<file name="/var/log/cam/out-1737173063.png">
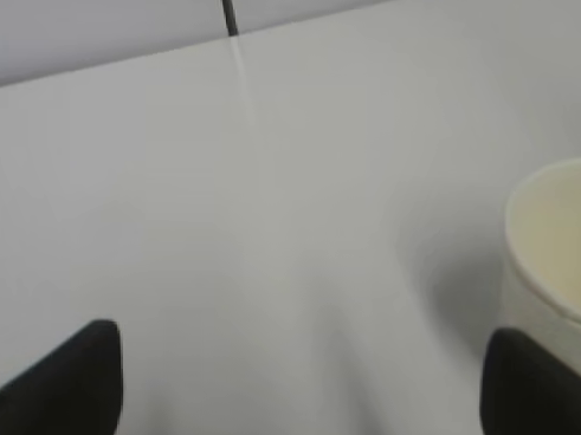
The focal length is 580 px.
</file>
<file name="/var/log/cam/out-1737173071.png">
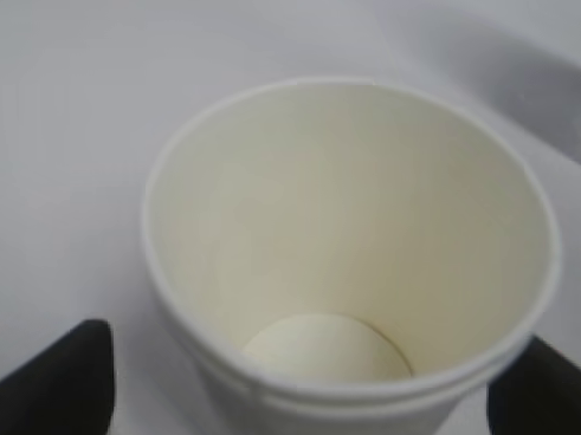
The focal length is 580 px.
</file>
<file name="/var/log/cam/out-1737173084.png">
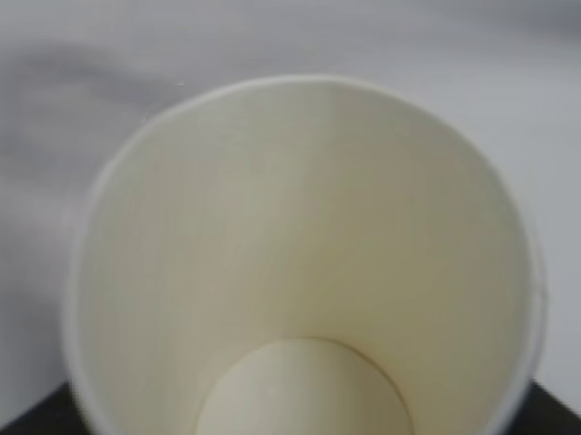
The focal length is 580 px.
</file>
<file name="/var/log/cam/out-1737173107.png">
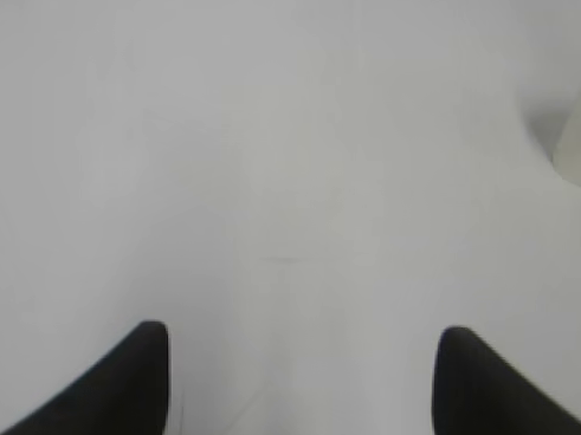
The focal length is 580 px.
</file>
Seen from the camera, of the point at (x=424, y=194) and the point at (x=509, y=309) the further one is the point at (x=424, y=194).
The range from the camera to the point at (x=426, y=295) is 39.0 cm.
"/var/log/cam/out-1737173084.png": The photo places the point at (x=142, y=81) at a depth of 29.6 cm.
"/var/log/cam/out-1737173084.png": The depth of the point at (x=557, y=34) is 31.7 cm.
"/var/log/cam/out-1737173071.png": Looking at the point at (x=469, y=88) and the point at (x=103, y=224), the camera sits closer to the point at (x=103, y=224).
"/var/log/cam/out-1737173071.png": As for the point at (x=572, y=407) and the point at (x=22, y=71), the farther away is the point at (x=22, y=71).
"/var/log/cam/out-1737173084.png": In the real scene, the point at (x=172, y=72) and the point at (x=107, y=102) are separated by 3.8 cm, point to point.
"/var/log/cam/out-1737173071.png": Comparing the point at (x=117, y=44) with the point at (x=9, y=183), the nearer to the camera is the point at (x=9, y=183).
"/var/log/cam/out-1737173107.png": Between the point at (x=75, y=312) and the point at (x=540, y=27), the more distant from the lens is the point at (x=540, y=27).
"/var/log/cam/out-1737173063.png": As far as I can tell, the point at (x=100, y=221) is 32.7 cm from the camera.
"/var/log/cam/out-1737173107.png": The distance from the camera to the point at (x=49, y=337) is 36.2 cm.
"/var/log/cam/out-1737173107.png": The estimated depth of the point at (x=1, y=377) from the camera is 34.5 cm.
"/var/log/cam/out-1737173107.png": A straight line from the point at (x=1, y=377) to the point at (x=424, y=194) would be 30.8 cm long.
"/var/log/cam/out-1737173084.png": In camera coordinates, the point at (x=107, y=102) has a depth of 28.6 cm.
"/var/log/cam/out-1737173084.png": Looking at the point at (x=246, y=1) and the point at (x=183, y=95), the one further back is the point at (x=246, y=1).
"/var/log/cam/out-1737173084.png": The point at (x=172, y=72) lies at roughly 30.2 cm from the camera.
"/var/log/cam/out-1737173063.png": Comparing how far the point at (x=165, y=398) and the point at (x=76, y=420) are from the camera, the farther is the point at (x=165, y=398).
